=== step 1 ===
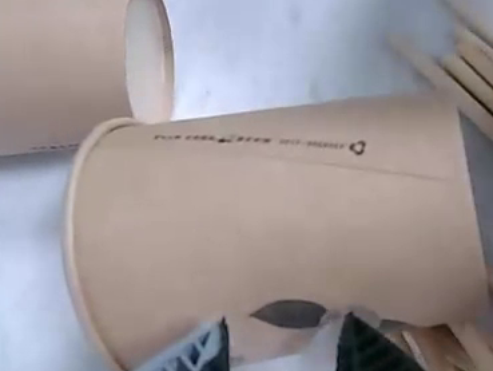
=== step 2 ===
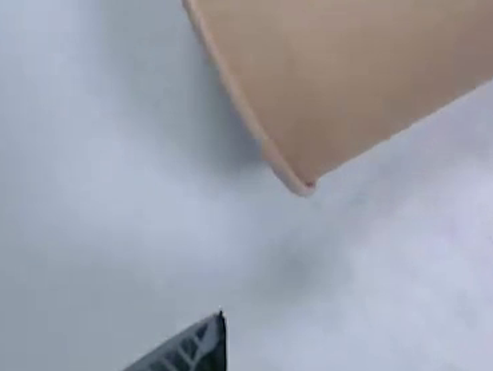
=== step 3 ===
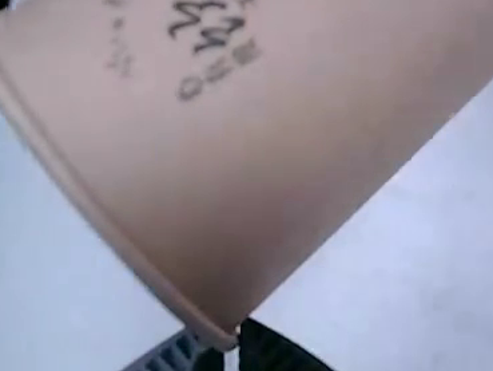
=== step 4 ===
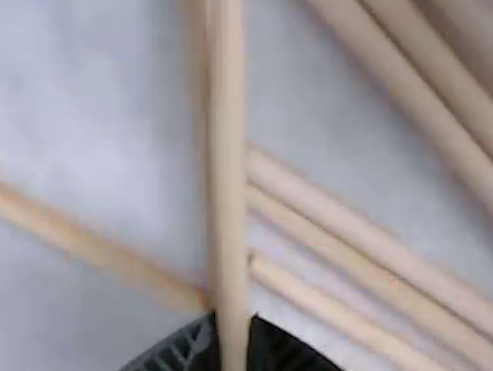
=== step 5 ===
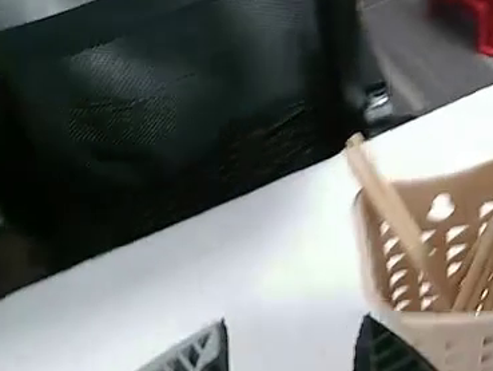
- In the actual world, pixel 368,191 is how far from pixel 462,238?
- approximately 2.9 inches
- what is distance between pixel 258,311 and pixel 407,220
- approximately 7.4 inches
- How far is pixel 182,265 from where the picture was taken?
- approximately 18.4 inches
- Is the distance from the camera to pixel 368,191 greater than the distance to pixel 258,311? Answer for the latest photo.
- no
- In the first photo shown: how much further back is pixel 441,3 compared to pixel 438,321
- approximately 2.8 inches
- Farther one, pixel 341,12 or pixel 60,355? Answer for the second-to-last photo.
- pixel 60,355
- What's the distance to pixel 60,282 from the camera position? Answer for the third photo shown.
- approximately 14.3 inches
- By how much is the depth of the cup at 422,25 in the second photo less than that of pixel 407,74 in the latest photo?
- 56.9 inches
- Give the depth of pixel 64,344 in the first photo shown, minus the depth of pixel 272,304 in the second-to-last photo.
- 2.9 inches
